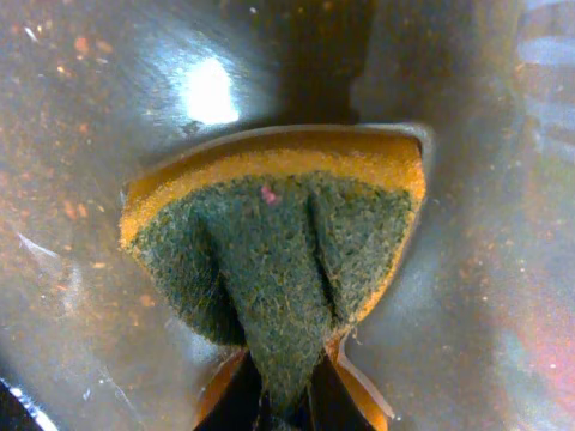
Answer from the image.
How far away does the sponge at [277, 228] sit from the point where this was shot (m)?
0.066
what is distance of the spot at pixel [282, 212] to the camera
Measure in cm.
6.5
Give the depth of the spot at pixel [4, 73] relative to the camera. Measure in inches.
2.9
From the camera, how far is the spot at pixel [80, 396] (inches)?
4.4
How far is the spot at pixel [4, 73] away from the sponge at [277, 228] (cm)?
6.1
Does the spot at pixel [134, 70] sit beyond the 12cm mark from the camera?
No
